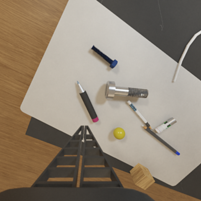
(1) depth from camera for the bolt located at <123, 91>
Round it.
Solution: Roughly 23 cm.
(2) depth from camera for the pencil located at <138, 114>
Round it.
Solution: Roughly 27 cm.
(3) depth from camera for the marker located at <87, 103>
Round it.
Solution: Roughly 24 cm.
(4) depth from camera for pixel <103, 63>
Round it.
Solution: Roughly 24 cm.
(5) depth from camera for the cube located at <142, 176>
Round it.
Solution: Roughly 30 cm.
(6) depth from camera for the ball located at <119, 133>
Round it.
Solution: Roughly 26 cm.
